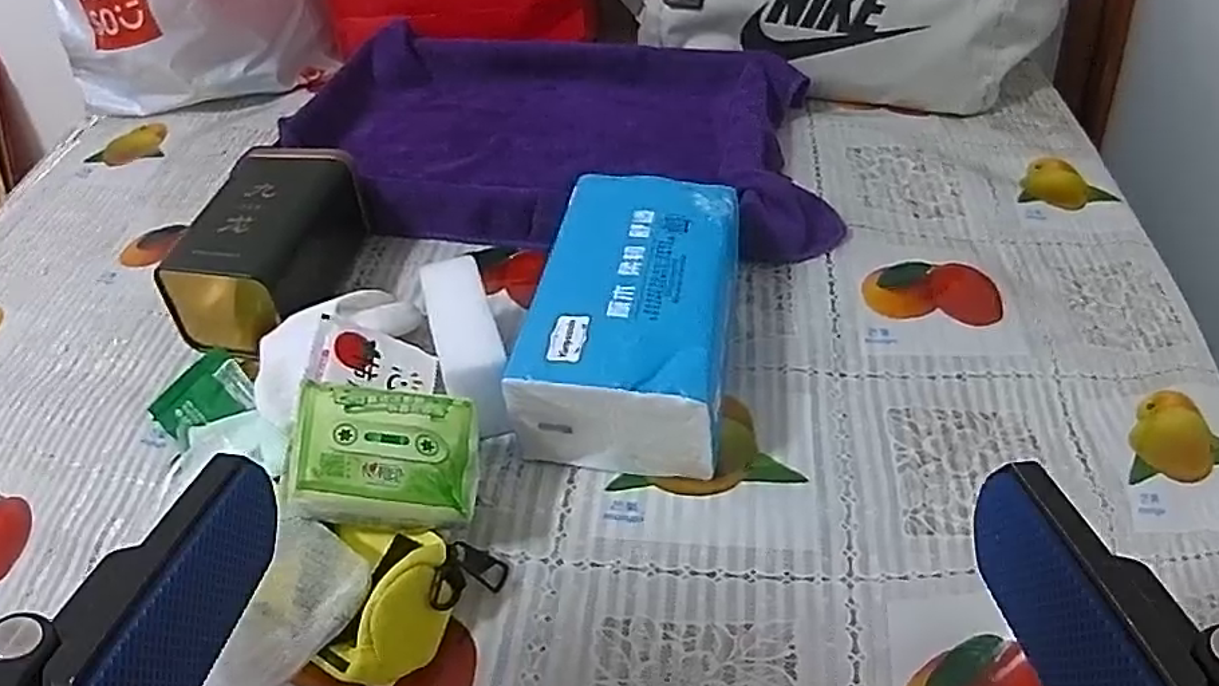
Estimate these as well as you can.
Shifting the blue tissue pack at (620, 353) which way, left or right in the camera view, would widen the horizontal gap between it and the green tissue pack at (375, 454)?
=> right
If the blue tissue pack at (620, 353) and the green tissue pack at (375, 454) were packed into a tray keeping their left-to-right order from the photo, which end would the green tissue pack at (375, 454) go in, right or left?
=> left
